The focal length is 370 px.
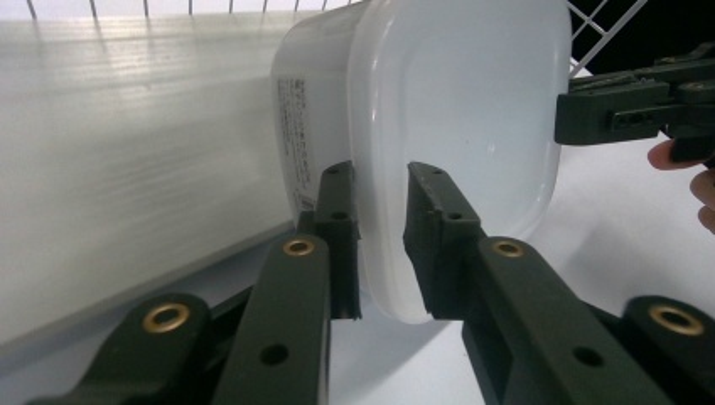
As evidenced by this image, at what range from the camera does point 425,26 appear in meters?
0.112

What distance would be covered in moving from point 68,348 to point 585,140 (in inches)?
8.53

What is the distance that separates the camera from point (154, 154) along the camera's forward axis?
15.8 centimetres

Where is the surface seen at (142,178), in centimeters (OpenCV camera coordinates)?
(-8.8, -1.0, 15.0)

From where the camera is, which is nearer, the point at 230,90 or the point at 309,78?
the point at 309,78

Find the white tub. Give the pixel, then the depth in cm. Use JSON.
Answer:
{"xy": [439, 127], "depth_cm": 13.4}

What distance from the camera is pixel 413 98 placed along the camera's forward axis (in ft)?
0.388

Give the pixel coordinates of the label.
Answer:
[297, 140]

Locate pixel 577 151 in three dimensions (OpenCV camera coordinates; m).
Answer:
(0.202, -0.048, 0.335)

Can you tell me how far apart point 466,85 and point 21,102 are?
0.181 m

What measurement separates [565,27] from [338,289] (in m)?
0.158

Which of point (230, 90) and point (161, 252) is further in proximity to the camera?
point (230, 90)

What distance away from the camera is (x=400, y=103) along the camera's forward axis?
0.113m

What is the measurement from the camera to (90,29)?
0.186 meters

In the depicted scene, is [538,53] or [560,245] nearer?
[538,53]

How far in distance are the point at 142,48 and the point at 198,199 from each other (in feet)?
0.330

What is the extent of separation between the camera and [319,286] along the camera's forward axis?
2.54 inches

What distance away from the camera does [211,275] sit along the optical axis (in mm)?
151

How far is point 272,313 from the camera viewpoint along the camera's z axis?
0.058 meters
